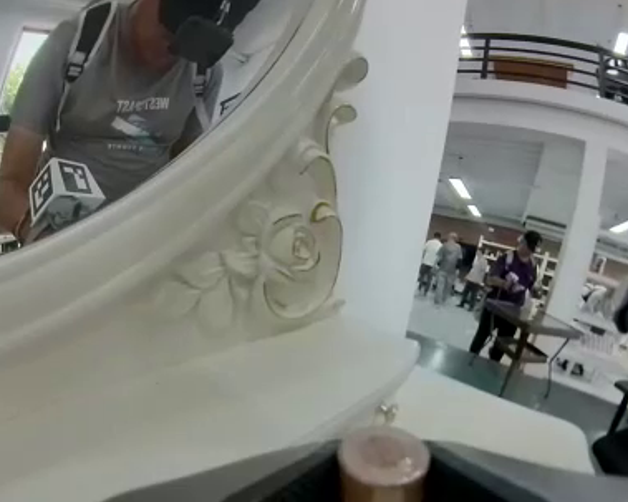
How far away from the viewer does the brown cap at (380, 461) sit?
~2.5in
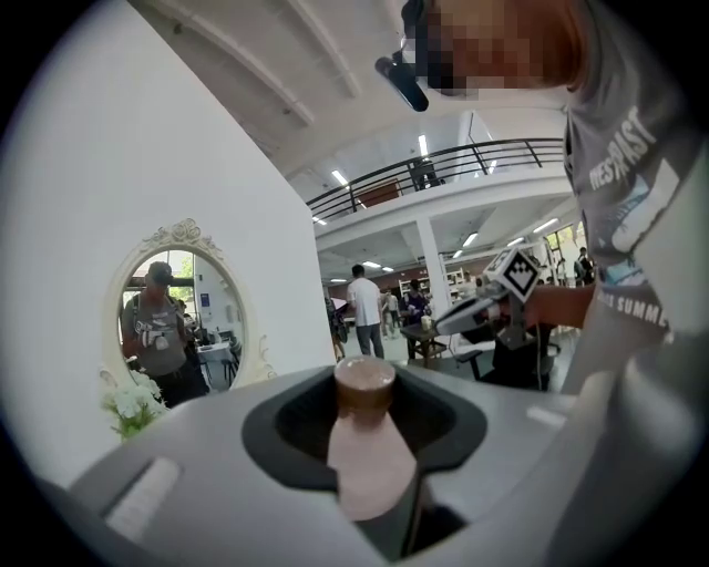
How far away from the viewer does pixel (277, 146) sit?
~145.1in
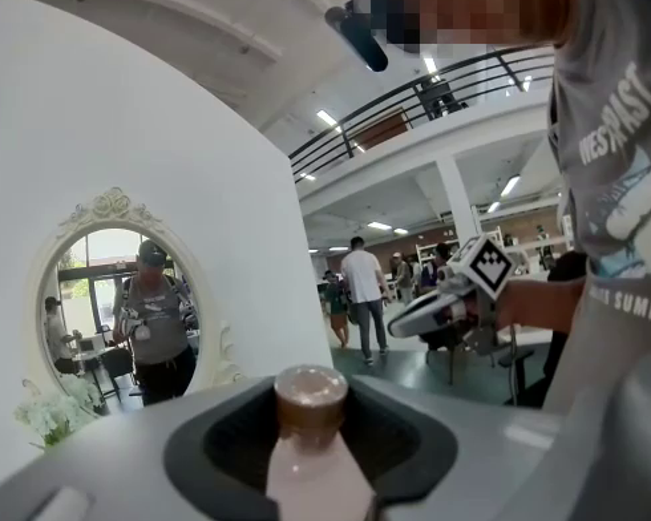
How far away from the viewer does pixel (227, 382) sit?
~21.7in
